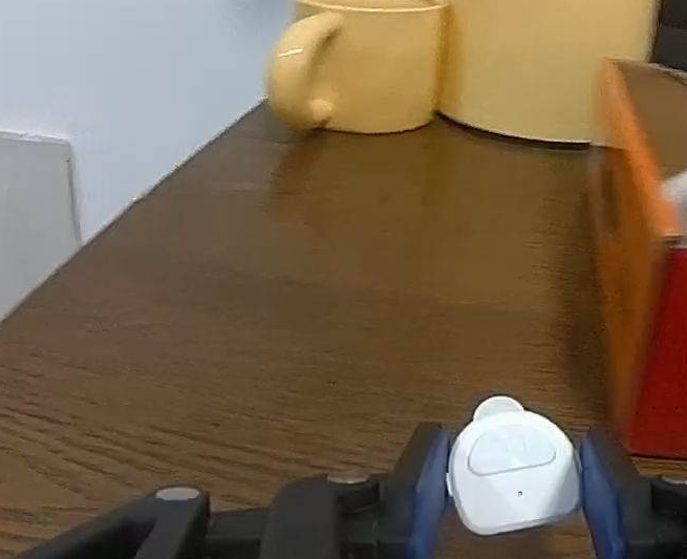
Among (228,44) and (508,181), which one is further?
(228,44)

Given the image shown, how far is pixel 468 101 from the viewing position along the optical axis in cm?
46.6

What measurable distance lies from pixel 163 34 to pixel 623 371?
685 millimetres

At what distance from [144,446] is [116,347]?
53 millimetres

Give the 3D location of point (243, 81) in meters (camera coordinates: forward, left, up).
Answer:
(0.780, 0.106, 0.199)

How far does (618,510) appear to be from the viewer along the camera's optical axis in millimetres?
103

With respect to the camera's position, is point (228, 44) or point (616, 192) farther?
point (228, 44)

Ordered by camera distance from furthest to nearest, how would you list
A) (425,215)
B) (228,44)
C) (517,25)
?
(228,44) > (517,25) > (425,215)

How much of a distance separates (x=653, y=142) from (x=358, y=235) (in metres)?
0.168

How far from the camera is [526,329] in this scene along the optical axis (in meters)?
0.278

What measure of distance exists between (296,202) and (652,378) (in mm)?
212

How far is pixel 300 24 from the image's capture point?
412 millimetres

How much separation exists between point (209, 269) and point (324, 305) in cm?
5.4

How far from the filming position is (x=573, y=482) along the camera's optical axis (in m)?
0.132

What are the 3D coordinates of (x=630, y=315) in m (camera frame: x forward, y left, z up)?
(0.217, -0.083, -0.011)

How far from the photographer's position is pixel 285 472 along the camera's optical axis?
21.4cm

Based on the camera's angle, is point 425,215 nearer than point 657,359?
No

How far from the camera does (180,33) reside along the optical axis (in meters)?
0.775

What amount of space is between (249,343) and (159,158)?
62.7cm

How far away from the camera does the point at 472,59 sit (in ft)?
1.493

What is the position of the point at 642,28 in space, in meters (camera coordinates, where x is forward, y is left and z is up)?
(0.440, -0.180, 0.156)

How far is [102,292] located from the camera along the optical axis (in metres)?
0.296

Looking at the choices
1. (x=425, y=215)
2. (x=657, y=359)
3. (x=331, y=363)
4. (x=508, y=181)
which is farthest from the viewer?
(x=508, y=181)
